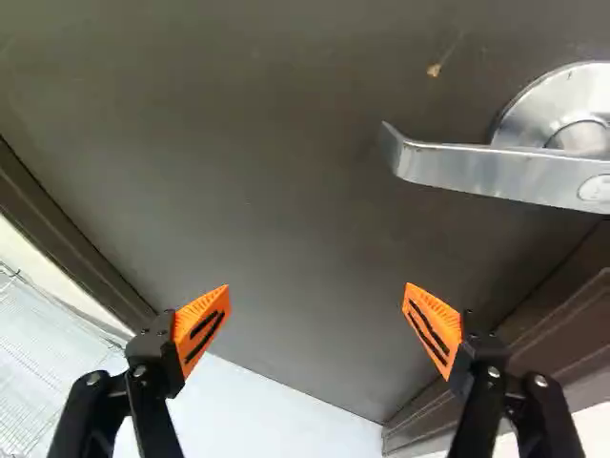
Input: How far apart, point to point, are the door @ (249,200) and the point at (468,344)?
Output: 10.3in
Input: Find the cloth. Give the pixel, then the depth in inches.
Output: Not in the image
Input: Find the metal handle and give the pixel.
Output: (506,173)
